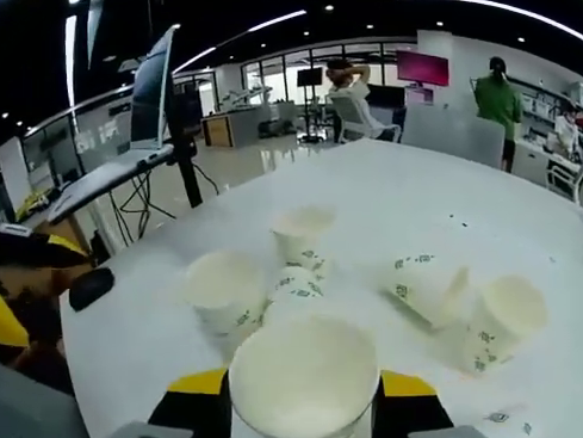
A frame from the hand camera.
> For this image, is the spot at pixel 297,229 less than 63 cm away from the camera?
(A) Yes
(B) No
(A) Yes
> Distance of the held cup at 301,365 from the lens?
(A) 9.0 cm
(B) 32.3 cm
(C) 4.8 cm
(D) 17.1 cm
(A) 9.0 cm
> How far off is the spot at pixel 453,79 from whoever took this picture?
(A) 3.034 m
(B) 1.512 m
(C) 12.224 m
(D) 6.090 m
(A) 3.034 m
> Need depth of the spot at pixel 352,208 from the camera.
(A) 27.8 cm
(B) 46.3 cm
(B) 46.3 cm
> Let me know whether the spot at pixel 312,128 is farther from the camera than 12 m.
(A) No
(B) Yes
(A) No
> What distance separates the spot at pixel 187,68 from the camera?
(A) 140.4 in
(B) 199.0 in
(B) 199.0 in
